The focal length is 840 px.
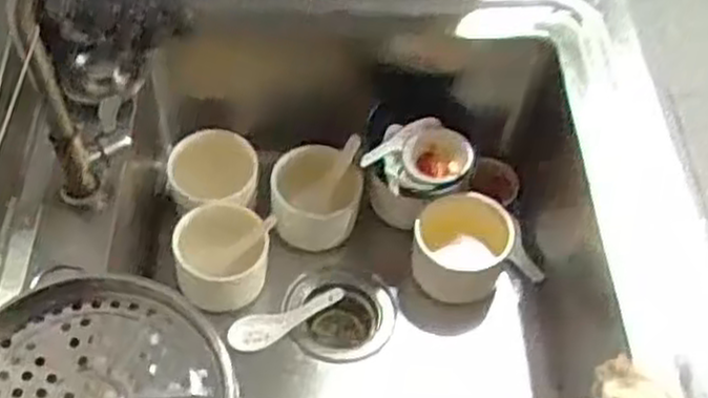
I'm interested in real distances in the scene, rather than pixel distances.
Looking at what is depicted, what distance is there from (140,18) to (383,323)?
381mm

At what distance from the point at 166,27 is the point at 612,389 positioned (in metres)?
0.49

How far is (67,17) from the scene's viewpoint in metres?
0.75

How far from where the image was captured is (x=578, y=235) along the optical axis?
92.3cm

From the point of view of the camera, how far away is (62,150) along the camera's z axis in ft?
2.11

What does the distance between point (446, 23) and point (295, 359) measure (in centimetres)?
36.9

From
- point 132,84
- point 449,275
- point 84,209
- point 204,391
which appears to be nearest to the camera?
point 204,391

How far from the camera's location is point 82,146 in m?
0.64

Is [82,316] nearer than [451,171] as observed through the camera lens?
Yes

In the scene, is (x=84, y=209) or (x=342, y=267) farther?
(x=342, y=267)

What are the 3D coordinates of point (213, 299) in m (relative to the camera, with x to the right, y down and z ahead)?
(-0.139, 0.100, 0.814)

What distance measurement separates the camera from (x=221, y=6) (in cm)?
83.7

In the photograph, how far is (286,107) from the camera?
3.155ft

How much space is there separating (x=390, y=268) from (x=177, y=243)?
0.822ft

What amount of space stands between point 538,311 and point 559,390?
3.24 inches

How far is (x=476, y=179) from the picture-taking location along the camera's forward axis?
0.92 metres

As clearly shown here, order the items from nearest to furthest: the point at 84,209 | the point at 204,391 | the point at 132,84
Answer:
1. the point at 204,391
2. the point at 84,209
3. the point at 132,84

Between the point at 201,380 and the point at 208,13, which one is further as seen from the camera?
the point at 208,13

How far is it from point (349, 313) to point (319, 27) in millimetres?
297

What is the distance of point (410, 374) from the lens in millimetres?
818

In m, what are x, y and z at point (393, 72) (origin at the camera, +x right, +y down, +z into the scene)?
(0.040, -0.133, 0.905)

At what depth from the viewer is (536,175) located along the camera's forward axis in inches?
36.86

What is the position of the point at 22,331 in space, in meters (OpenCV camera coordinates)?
(-0.230, 0.092, 0.553)
